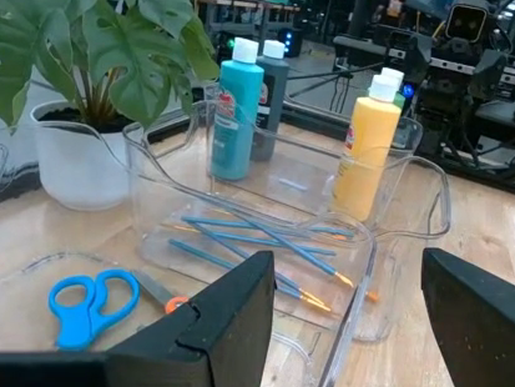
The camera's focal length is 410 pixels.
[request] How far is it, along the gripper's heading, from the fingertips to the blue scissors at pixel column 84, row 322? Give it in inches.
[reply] Around 4.5 inches.
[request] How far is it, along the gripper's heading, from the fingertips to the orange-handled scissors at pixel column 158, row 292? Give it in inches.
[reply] Around 6.4 inches.
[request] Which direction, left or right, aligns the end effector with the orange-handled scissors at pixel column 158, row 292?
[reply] Left.
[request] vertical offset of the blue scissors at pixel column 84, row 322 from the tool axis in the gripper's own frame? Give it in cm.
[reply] 11.1 centimeters down.
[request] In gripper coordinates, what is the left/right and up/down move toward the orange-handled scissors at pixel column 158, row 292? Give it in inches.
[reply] 4.8 inches to the left and 4.8 inches down.
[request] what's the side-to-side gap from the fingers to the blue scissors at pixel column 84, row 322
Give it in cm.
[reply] 15.3 centimeters to the left.
